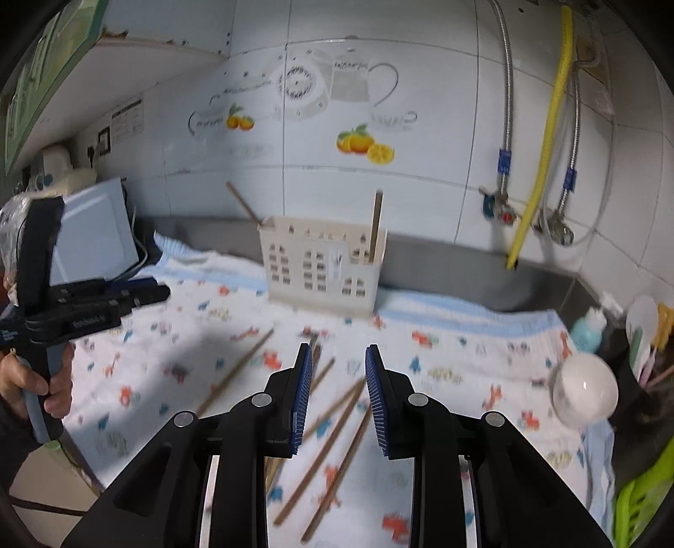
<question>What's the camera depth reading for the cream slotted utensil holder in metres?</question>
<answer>0.390</answer>
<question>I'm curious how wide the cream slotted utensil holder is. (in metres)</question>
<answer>0.187</answer>
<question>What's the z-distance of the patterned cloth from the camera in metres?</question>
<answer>0.357</answer>
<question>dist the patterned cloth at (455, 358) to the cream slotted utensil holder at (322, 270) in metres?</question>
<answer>0.246</answer>
